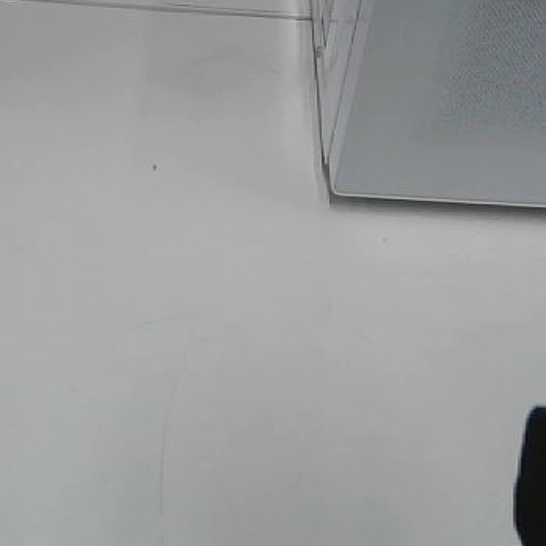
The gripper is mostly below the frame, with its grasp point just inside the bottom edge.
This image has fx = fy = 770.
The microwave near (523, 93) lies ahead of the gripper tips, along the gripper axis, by 0.379m.
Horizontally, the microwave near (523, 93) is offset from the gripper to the right.
